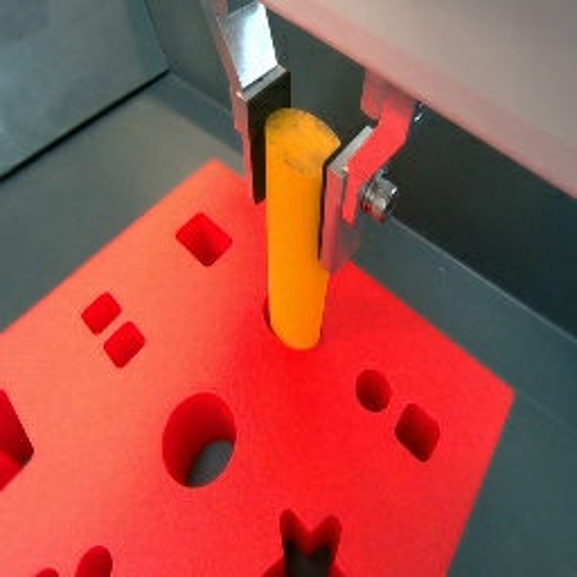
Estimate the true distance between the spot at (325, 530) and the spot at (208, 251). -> 0.162 m
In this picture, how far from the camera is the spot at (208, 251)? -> 0.259 m
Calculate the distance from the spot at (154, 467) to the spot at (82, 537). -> 0.034 m
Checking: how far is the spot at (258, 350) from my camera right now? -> 0.191 m
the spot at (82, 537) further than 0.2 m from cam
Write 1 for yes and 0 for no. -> 0
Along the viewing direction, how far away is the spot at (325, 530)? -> 0.159 m
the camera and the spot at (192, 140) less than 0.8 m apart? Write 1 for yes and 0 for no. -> 1
